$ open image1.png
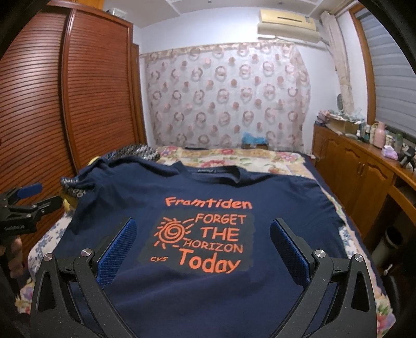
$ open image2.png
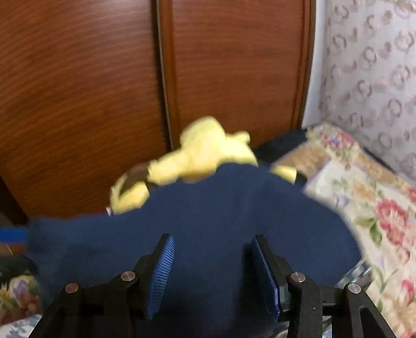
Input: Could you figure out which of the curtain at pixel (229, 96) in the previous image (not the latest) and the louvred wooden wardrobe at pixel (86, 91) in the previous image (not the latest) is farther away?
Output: curtain
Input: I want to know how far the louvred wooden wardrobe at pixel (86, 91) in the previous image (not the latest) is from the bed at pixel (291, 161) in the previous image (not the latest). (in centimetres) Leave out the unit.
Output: 164.4
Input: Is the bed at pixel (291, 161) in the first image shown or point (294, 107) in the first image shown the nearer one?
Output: bed at pixel (291, 161) in the first image shown
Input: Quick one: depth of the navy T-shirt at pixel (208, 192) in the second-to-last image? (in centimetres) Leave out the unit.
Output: 38.1
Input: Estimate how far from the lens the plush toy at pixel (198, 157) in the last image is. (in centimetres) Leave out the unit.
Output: 41.8
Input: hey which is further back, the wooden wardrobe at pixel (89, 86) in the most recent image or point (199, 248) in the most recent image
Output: wooden wardrobe at pixel (89, 86) in the most recent image
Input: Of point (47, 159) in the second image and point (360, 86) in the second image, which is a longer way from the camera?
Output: point (360, 86) in the second image
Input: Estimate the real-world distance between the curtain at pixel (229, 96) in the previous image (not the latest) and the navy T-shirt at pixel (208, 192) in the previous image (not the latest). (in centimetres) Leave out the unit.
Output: 187.2
